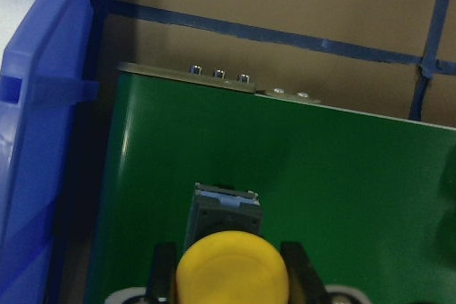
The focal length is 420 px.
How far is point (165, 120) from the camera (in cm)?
23.5
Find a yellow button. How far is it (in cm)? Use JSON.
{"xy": [231, 274], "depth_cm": 13.8}
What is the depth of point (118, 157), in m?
0.237
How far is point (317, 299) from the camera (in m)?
0.117
